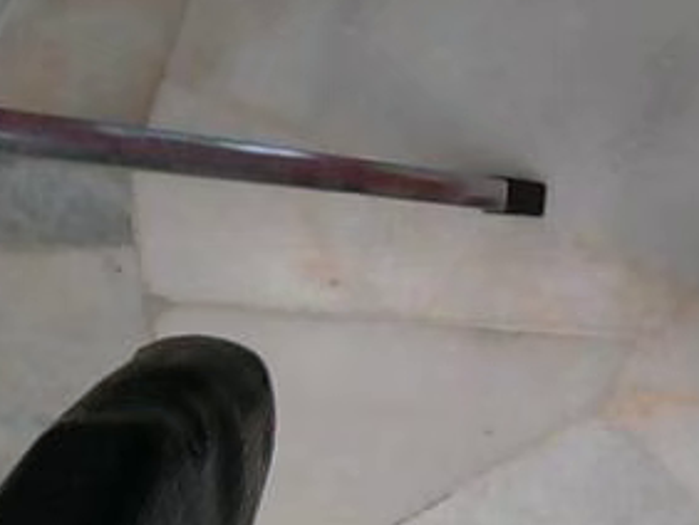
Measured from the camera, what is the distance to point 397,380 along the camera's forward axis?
2.226 feet

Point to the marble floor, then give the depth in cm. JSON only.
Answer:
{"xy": [544, 90], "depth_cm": 63.9}

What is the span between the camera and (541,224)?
64.3cm

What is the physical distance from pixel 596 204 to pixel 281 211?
0.212 meters

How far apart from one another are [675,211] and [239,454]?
56.6 cm

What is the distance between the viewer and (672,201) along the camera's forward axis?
2.015 ft

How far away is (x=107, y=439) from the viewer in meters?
0.076

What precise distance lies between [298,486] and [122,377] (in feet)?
2.083

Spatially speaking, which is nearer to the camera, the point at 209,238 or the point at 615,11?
the point at 615,11

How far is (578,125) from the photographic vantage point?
0.632 metres

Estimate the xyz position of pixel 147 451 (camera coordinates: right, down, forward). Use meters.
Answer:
(-0.014, 0.014, 0.075)

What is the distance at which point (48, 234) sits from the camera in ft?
2.512

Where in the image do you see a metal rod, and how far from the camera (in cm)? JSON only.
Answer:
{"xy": [172, 149], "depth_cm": 48.3}

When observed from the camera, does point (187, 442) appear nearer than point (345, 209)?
Yes

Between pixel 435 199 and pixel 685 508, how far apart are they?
256 millimetres

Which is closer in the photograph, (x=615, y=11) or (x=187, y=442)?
(x=187, y=442)

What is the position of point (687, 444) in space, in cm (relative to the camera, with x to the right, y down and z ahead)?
(21.4, 11.6, 61.4)

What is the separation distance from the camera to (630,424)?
627mm

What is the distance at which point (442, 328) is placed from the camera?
26.26 inches
